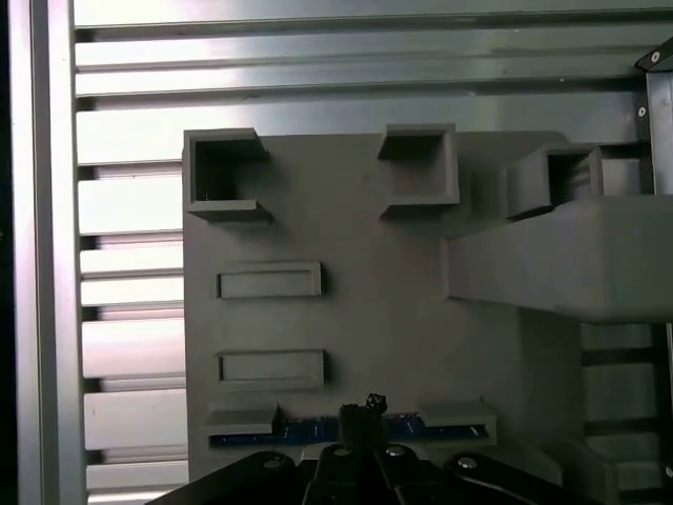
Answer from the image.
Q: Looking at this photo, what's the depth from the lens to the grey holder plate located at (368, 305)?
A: approx. 22.6 centimeters
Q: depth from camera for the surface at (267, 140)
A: approx. 22.9 centimeters
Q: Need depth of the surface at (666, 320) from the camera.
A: approx. 9.1 centimeters
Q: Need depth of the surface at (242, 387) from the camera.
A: approx. 21.3 centimeters
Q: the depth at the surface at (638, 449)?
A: approx. 23.5 centimeters
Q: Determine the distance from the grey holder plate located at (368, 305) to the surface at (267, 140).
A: approx. 10.6 centimeters
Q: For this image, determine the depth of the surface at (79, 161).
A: approx. 23.4 centimeters
